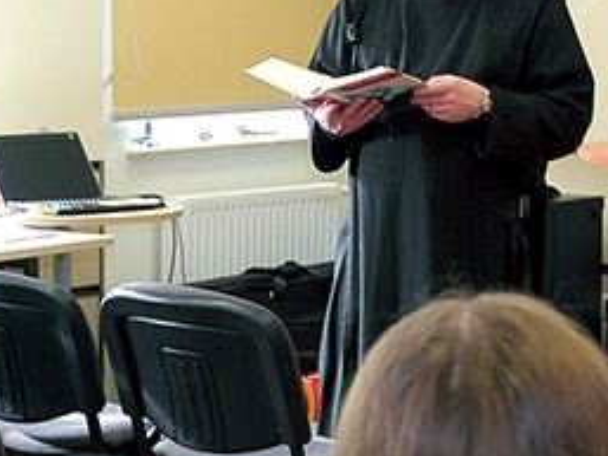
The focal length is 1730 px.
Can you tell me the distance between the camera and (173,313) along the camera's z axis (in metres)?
3.26

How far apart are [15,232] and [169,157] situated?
1.49m

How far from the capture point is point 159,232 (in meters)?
6.23

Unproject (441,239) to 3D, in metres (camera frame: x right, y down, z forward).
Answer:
(0.29, 0.02, 3.66)

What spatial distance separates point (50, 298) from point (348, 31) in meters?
0.97

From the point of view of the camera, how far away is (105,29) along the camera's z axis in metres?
6.04

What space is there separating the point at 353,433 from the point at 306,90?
7.81 feet

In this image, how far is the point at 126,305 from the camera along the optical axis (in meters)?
3.32

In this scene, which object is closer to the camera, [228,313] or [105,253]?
[228,313]

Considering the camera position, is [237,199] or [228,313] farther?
[237,199]

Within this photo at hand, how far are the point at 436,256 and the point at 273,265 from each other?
9.87 feet

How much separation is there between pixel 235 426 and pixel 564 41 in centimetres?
107

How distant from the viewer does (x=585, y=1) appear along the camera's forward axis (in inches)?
271

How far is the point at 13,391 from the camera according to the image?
3.53 meters

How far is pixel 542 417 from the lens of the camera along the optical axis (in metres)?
1.14

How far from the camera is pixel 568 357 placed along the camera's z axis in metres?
1.17

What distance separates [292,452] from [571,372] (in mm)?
2248

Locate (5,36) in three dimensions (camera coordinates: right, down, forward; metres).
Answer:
(-0.99, -0.63, 5.67)

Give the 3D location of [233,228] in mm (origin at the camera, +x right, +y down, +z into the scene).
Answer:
(-265, 0, 6472)

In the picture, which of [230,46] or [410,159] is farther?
[230,46]

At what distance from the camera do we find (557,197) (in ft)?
21.4
